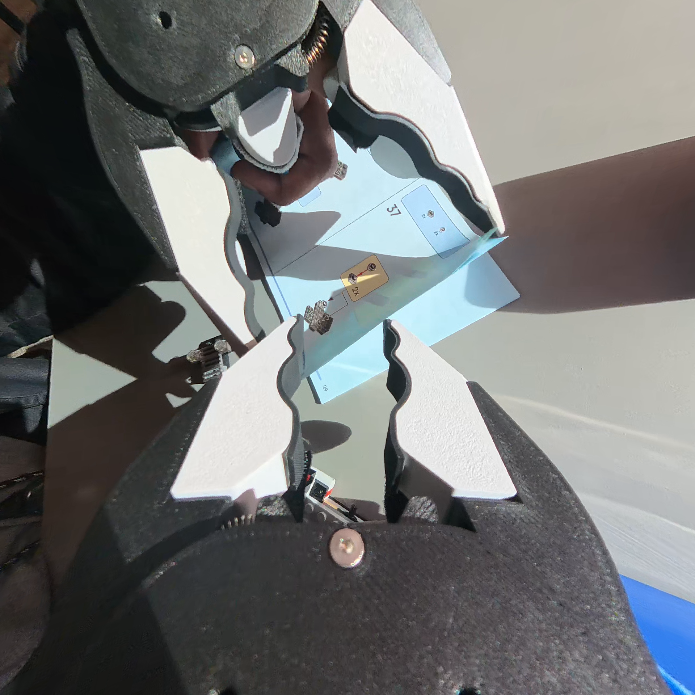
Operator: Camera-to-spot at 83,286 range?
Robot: 9.4 inches.
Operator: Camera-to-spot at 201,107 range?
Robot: 3.8 inches.
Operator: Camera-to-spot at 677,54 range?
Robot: 5.9 inches.
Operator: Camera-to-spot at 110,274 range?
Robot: 9.5 inches.
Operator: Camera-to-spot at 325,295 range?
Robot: 7.5 inches.
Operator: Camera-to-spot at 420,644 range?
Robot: 1.6 inches.
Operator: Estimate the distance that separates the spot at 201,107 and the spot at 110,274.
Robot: 8.2 inches.
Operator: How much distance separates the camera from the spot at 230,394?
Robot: 3.4 inches.
